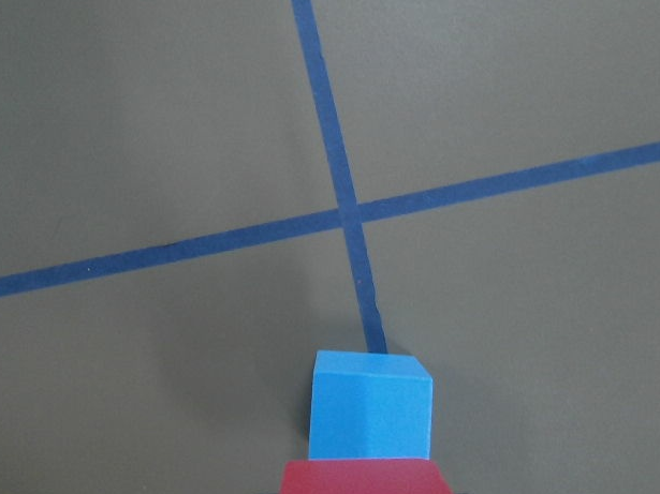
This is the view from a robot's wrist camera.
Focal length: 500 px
- The surface at (160, 114) is how far from the camera? Use a full sentence.
- In this image, the depth of the surface at (160, 114) is roughly 25.6 centimeters.
- The surface at (400, 54) — depth? Use a full sentence.
- From the viewpoint of this photo, the surface at (400, 54) is 25.7 centimeters away.
- At what distance from the camera does the surface at (566, 463) appear? Use a full sentence.
- Seen from the camera, the surface at (566, 463) lies at a depth of 25.3 centimeters.
- Depth reading at the surface at (458, 433)? Use a full sentence.
- In this image, the depth of the surface at (458, 433) is roughly 25.3 centimeters.
